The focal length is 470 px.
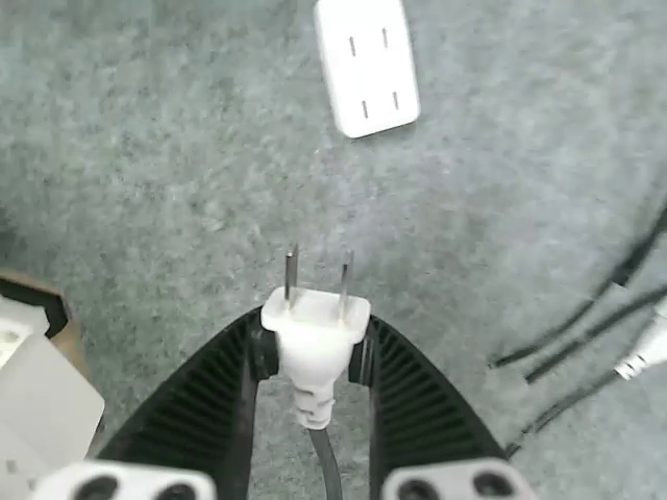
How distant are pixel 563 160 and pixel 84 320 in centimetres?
22.6

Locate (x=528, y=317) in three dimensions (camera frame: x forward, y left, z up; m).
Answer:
(0.250, -0.098, -0.035)

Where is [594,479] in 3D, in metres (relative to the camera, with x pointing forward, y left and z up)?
(0.308, -0.165, -0.150)

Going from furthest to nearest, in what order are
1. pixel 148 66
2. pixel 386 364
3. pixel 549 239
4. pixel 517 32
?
pixel 549 239
pixel 517 32
pixel 148 66
pixel 386 364

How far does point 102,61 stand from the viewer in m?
0.171

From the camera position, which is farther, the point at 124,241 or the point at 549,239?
the point at 549,239

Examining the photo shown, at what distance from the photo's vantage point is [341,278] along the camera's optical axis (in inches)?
8.70

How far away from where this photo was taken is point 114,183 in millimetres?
187

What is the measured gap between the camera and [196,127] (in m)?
0.185

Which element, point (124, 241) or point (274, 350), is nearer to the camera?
point (274, 350)

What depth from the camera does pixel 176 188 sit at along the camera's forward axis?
192 mm

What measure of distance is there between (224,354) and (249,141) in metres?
0.109

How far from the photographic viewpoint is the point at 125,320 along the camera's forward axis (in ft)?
0.679

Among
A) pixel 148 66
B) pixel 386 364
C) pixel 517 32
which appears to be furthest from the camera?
pixel 517 32

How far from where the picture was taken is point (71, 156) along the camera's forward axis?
0.181m

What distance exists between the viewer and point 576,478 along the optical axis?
0.304 meters

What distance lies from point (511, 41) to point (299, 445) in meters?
0.219

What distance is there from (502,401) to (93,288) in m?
0.219

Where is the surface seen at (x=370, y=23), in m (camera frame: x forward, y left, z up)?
(0.165, -0.010, 0.079)

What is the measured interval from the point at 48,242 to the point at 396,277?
0.491 feet

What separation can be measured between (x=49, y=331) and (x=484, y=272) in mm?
199

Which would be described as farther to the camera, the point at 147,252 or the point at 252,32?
the point at 147,252

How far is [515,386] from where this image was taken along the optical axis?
265 mm
